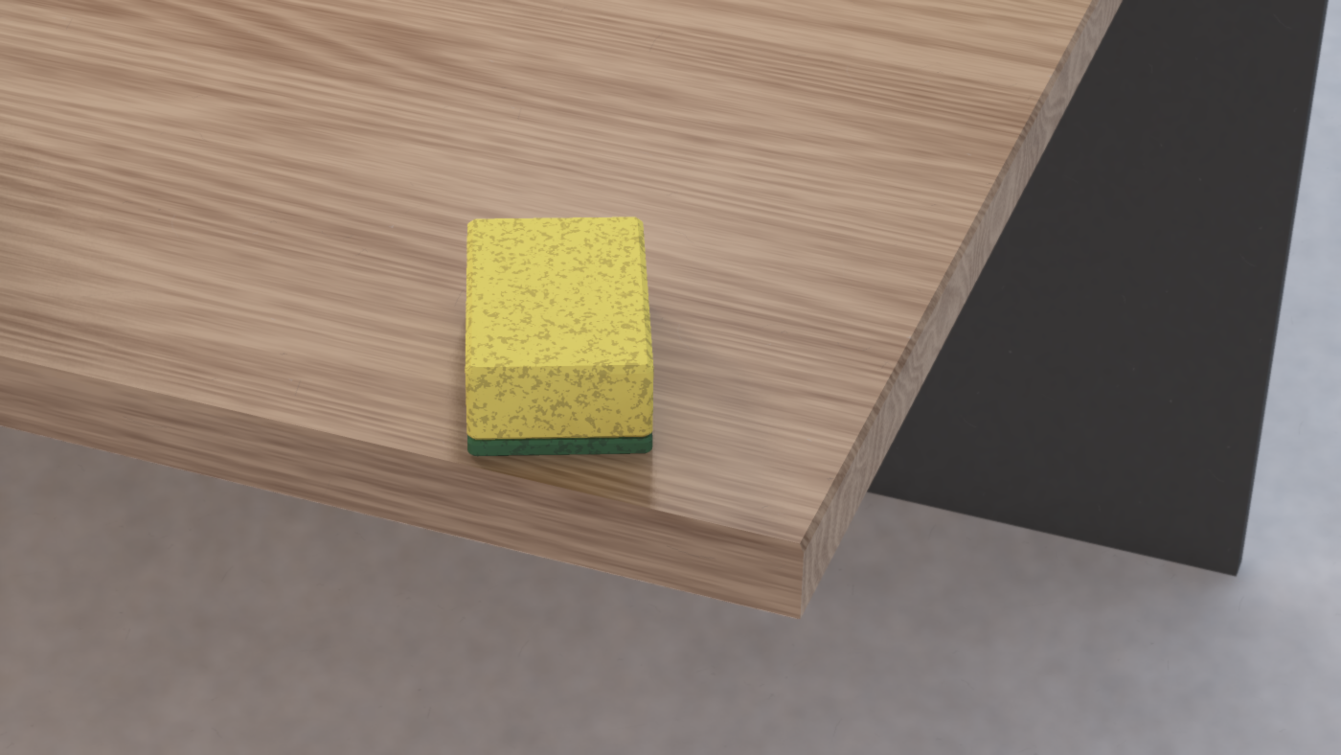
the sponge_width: 5.9 cm.
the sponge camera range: 98.1 cm.
